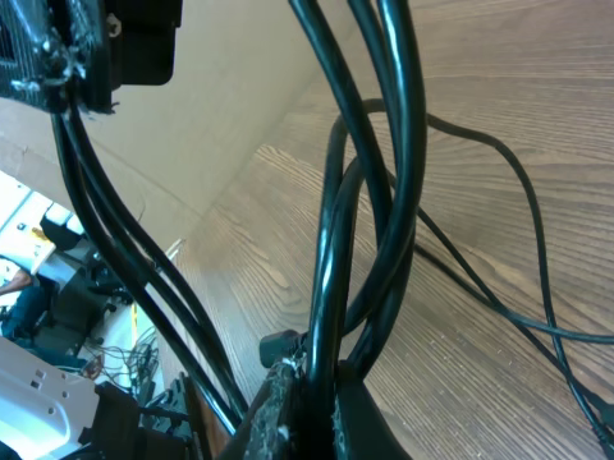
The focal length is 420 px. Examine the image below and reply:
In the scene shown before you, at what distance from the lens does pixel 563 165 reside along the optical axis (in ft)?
1.212

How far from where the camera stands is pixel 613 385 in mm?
256

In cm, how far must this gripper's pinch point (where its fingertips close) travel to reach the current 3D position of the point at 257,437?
3.7

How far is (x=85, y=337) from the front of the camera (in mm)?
3351

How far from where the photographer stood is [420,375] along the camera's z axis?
359mm

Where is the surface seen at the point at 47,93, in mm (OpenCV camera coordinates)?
(-50, -26, 82)

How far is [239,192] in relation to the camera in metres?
0.892

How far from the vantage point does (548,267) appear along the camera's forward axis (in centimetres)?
32.9

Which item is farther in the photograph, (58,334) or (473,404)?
(58,334)

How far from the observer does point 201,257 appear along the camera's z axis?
33.38 inches

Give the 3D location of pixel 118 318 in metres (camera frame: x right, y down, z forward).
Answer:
(-1.508, 0.713, 3.400)

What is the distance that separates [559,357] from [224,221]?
0.682m

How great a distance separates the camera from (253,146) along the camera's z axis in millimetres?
969

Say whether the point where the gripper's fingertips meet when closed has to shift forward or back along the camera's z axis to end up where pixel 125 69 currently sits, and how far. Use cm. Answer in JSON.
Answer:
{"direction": "forward", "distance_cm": 5.9}

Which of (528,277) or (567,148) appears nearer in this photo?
(528,277)

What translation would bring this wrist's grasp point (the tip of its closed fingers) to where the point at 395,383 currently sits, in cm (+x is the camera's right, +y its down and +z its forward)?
(7.6, 10.5, 27.7)

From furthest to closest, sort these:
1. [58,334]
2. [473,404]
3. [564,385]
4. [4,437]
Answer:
[58,334] → [4,437] → [473,404] → [564,385]

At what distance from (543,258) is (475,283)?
0.060 meters

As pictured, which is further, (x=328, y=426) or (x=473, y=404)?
(x=473, y=404)

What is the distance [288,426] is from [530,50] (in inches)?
22.16

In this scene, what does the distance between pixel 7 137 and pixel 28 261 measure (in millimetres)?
3038

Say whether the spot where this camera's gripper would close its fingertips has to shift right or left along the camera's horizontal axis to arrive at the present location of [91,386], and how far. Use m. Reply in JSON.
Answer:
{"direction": "left", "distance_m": 0.214}

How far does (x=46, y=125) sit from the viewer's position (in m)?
0.793

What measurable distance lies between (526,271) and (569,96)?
0.664ft

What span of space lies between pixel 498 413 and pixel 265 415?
0.293 m

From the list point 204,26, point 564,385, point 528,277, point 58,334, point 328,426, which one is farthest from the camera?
point 58,334

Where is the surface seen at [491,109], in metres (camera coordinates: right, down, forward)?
(0.220, -0.144, 0.480)
